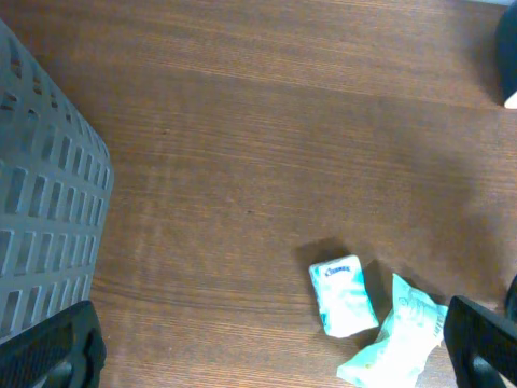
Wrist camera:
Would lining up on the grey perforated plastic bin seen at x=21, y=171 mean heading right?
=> no
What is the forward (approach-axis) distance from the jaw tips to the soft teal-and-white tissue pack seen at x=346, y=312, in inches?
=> 7.6 inches from the fingertips.
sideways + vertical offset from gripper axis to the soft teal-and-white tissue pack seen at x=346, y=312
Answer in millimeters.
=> It's 72 millimeters right and 188 millimeters down in the gripper's frame.
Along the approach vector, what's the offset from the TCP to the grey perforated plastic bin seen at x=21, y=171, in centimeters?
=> Approximately 12.7 centimeters.
